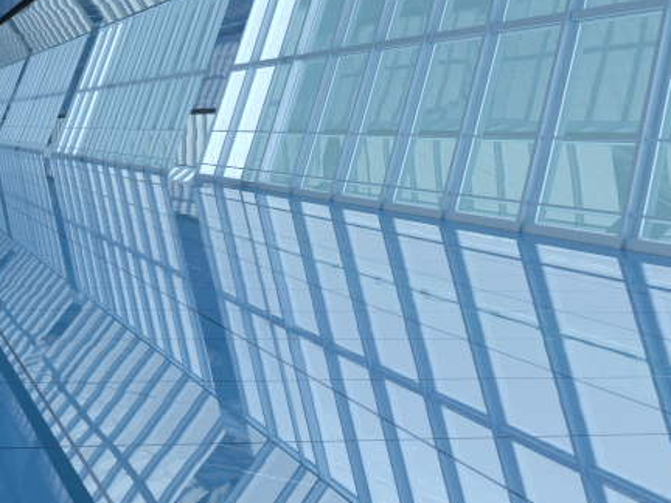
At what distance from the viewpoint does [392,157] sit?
727 inches

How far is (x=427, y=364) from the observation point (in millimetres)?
5764

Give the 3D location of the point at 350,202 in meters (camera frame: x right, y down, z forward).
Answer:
(0.21, -0.65, 19.64)

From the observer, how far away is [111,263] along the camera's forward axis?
9.33 m

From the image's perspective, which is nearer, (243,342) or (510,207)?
(243,342)

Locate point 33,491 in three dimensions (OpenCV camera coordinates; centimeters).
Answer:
(-72, 53, 356)

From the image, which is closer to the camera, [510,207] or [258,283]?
[258,283]

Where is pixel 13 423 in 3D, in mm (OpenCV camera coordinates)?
(-943, 467, 4295)

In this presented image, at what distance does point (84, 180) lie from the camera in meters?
24.3

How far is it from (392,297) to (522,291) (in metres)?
1.05

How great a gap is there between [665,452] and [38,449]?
1.78 m

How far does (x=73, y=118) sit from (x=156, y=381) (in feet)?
126

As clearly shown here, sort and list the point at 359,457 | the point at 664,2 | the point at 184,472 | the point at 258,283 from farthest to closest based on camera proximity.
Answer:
1. the point at 664,2
2. the point at 258,283
3. the point at 359,457
4. the point at 184,472

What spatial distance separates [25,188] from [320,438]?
16.5 metres

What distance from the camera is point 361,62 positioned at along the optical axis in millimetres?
39132

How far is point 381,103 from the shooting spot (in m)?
38.0

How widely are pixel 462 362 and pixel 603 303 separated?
261cm

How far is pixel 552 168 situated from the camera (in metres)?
37.6

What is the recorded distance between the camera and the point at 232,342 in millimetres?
6087

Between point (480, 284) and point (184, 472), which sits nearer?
point (184, 472)

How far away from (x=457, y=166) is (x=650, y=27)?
25.1 meters

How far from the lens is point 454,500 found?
3689 mm

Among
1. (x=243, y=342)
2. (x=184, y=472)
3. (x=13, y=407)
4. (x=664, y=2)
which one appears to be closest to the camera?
(x=184, y=472)
